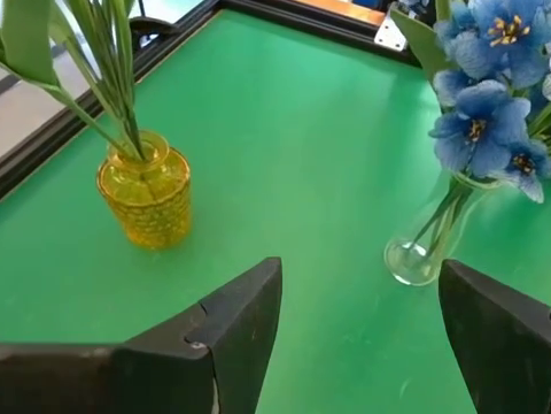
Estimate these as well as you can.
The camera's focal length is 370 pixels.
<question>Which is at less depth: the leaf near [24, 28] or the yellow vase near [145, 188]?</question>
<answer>The nearer one is the leaf.</answer>
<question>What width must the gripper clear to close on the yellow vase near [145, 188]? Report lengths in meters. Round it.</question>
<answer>roughly 0.07 meters</answer>
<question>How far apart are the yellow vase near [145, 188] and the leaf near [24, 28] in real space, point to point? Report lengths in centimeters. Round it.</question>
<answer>Somewhere around 16 centimeters.</answer>
